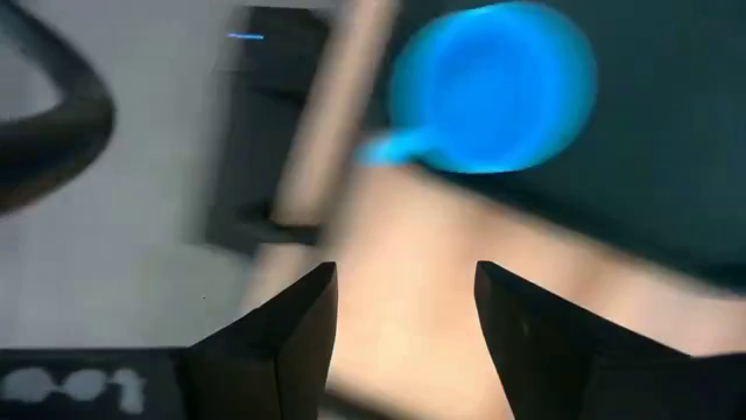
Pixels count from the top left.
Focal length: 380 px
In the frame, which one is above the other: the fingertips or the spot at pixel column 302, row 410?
the fingertips

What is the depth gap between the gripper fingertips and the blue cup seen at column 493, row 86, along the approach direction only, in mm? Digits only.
121

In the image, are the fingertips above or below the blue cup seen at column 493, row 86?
below

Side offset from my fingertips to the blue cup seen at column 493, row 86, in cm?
5.4 to the right

